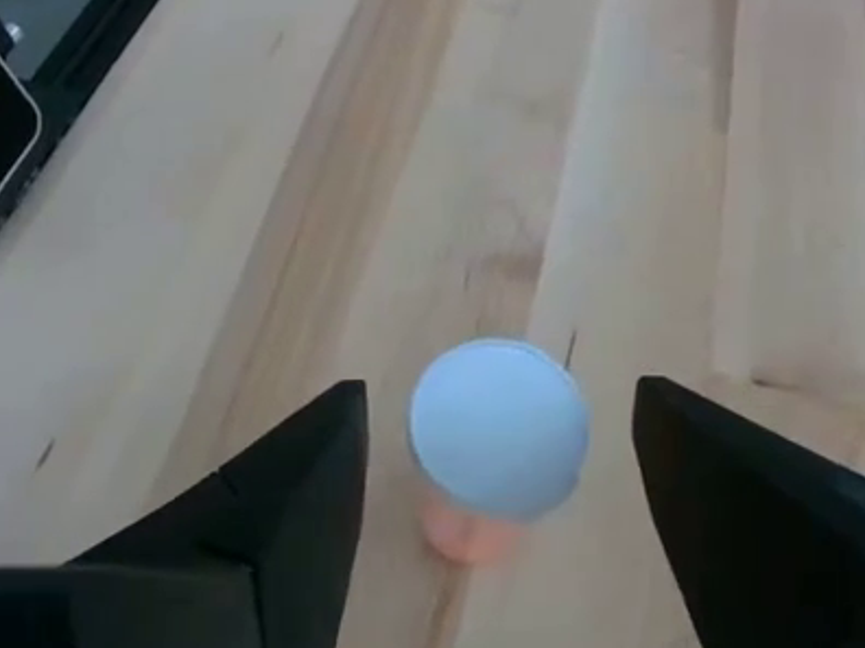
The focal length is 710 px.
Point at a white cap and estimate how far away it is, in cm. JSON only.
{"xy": [501, 420], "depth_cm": 10.2}
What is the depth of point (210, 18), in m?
0.228
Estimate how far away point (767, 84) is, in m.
0.224
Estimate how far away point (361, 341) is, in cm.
17.4
